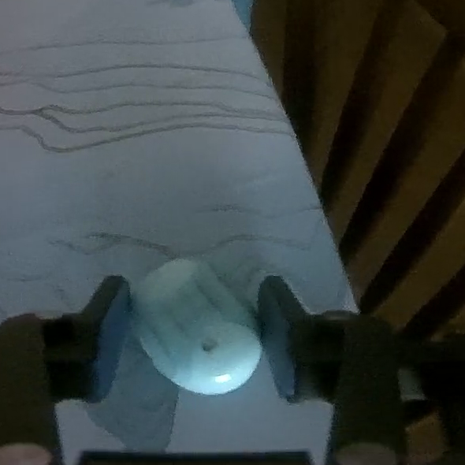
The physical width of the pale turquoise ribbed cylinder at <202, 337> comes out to 1.5 in.
